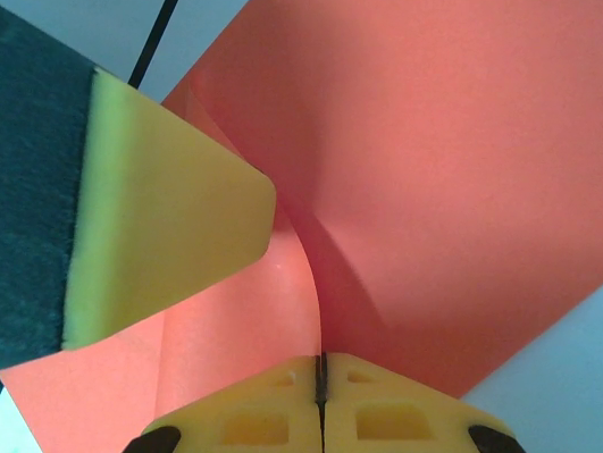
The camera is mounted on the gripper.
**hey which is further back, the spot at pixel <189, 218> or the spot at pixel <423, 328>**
Comparing the spot at pixel <189, 218> with the spot at pixel <423, 328>, the object at greater depth is the spot at pixel <423, 328>.

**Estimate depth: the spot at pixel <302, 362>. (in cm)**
In this image, the depth of the spot at pixel <302, 362> is roughly 8.5 centimeters.

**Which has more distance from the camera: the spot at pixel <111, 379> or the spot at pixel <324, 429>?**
As for the spot at pixel <324, 429> and the spot at pixel <111, 379>, the farther away is the spot at pixel <111, 379>.

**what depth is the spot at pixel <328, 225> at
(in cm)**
In camera coordinates, the spot at pixel <328, 225> has a depth of 9.7 centimeters.

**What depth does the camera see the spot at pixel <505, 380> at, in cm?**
The spot at pixel <505, 380> sits 8.4 centimeters from the camera.

